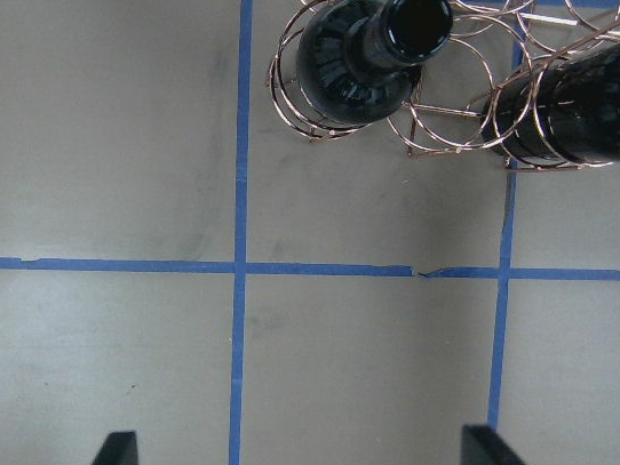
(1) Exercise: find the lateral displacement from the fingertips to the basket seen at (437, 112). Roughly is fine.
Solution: Right 0.14 m.
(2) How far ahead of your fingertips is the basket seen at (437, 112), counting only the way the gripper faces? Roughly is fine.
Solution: 0.31 m.
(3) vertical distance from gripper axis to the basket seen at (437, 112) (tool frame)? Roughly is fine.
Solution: Up 0.14 m.
